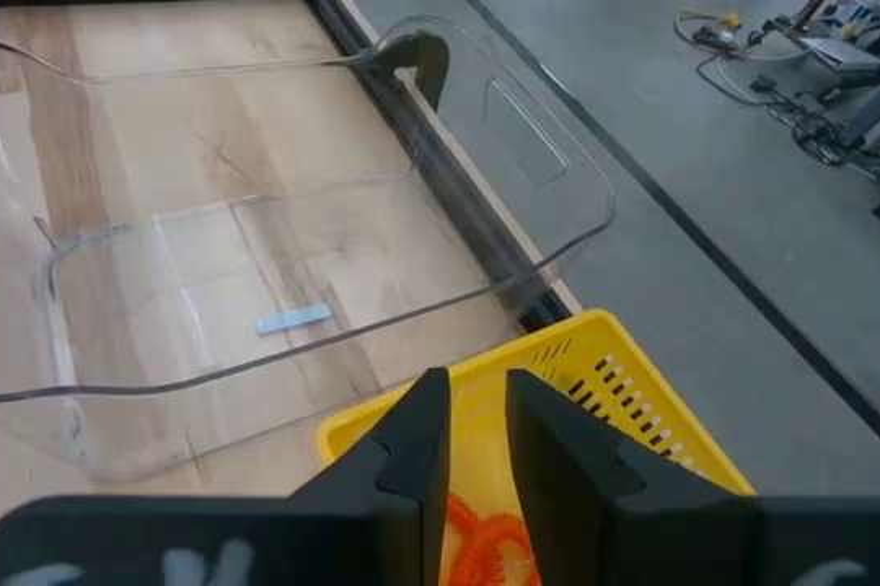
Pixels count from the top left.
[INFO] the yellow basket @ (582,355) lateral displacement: Right by 0.065 metres
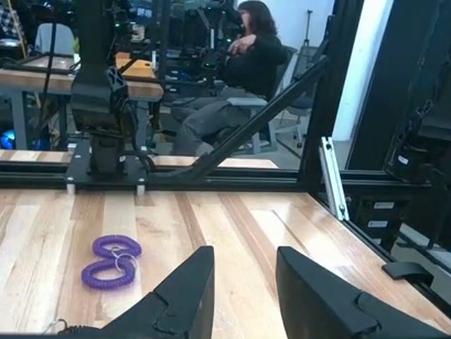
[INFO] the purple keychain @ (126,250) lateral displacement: Left by 0.118 metres
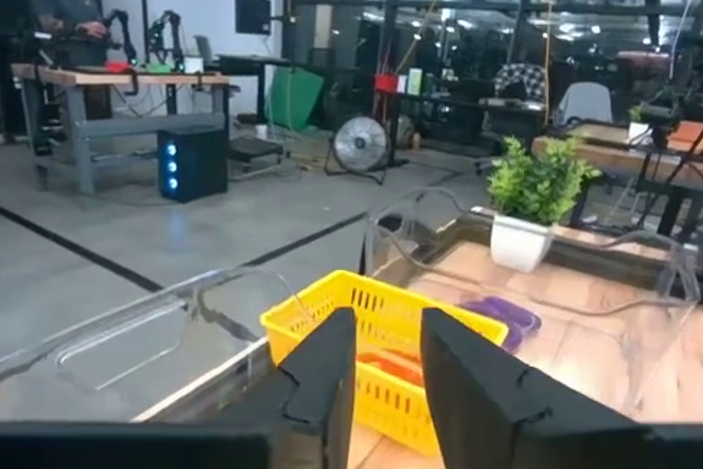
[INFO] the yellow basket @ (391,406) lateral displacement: Right by 0.017 metres
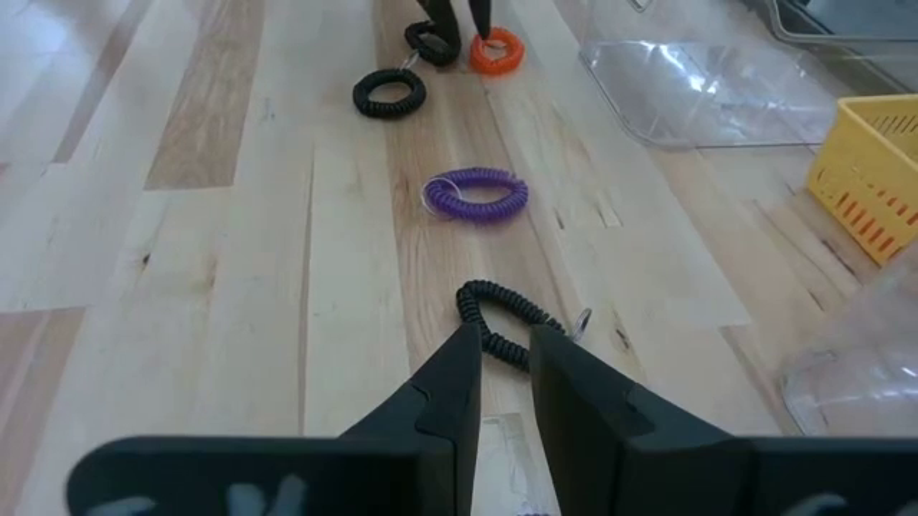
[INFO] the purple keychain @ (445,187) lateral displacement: Left by 0.021 metres
